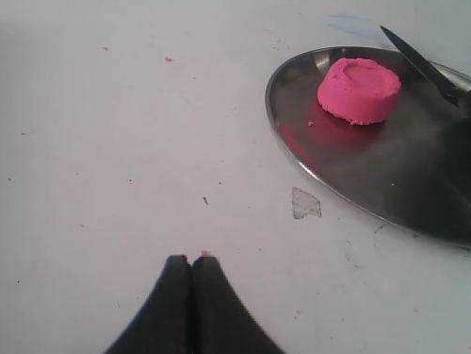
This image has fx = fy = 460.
Operator: In a per-half count of items, which half's total, right or left, does the pink dough not add to?
[A] right
[B] left
Robot: [B] left
Operator: Would the horizontal pixel coordinate of the centre be larger than that of the pink dough?
[A] no
[B] yes
Robot: [A] no
Operator: Would the NumPy slice img[:, :img.shape[1] // 2] include the part of the plate @ (x=414, y=168)?
[A] yes
[B] no
Robot: [B] no
Operator: Is the plate @ (x=414, y=168) more or less of a hazard to an arm working on the left side of the view than to one on the right?
[A] less
[B] more
Robot: [A] less
